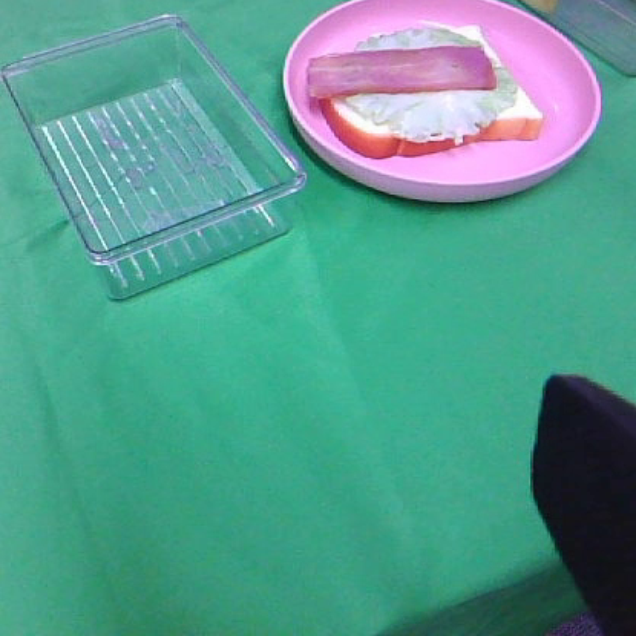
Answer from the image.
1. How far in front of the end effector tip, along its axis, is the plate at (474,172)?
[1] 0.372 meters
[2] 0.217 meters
1
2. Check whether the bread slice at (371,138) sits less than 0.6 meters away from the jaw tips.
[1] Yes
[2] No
1
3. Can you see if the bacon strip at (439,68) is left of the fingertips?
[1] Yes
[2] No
2
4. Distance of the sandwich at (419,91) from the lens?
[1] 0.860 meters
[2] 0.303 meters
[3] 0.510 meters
3
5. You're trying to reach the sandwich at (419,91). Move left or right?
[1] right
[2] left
1
